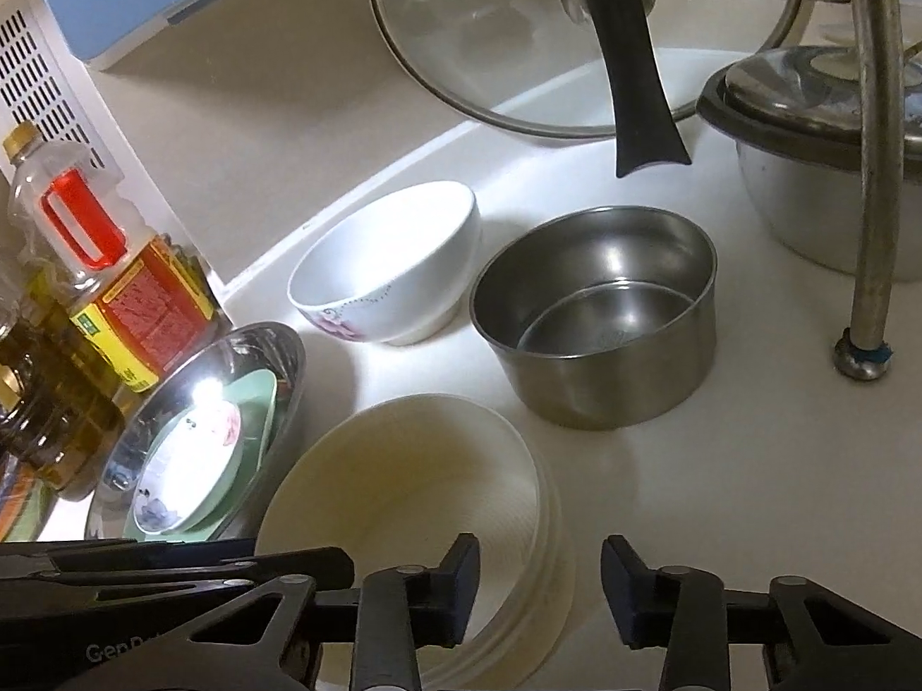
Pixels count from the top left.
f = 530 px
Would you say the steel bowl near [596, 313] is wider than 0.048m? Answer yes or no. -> Yes.
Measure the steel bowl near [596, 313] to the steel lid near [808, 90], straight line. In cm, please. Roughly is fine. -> 17
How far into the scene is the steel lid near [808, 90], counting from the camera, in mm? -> 198
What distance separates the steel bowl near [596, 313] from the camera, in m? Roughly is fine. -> 0.28
